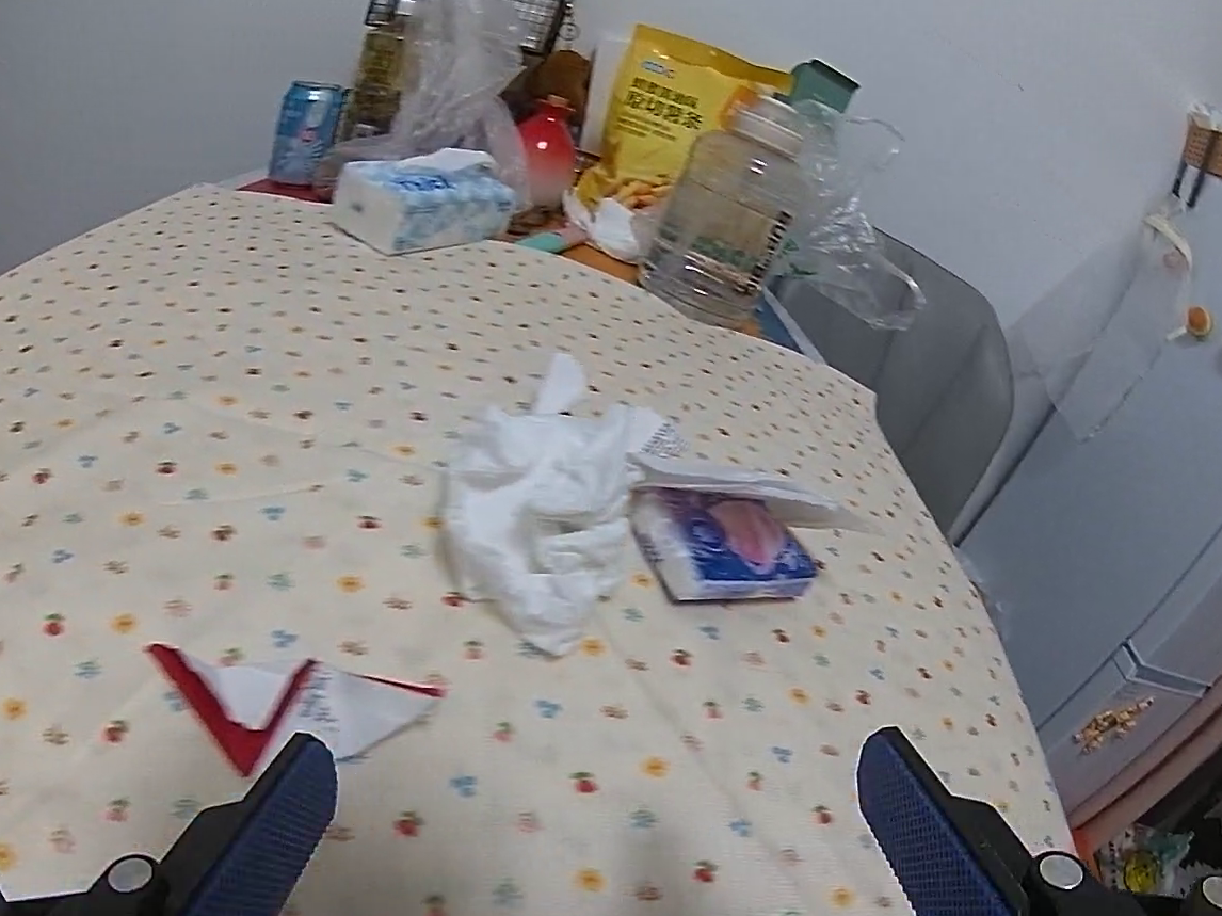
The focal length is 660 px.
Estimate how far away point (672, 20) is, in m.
0.742
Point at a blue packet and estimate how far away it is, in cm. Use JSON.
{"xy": [728, 548], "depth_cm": 28.0}
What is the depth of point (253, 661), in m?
0.182
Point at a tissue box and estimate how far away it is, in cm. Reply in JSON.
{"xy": [424, 202], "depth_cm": 44.5}
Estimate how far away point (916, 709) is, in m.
0.276
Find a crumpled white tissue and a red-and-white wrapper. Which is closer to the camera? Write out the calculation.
Crumpled white tissue: at (552, 511), depth ≈ 22.1 cm
Red-and-white wrapper: at (275, 708), depth ≈ 16.8 cm
Compare the depths: 16.8 < 22.1
Closer to the camera: red-and-white wrapper
